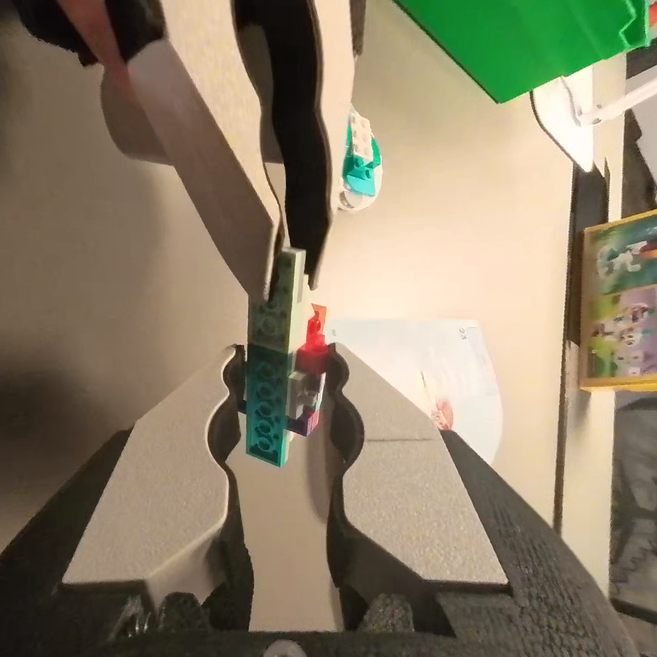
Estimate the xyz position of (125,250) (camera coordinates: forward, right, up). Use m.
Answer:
(0.167, -0.085, 0.031)

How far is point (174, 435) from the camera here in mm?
87

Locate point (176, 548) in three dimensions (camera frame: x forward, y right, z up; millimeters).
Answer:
(61, -25, -37)

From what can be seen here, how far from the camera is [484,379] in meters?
0.327

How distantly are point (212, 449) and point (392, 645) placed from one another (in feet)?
0.183

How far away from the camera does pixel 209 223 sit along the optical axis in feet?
0.362

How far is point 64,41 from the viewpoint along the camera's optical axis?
107 millimetres

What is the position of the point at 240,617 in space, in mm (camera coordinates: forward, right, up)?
(171, -41, -137)

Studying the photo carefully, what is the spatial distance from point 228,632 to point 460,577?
0.037 metres

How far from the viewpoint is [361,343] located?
252mm

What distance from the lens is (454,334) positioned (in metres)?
0.322

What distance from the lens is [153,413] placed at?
0.094 m

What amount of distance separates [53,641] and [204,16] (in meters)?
0.116

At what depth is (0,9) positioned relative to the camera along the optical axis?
6.01 inches

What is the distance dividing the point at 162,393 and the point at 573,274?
49.7 centimetres

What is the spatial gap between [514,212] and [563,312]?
0.448 ft

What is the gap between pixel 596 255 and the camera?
52.2 centimetres
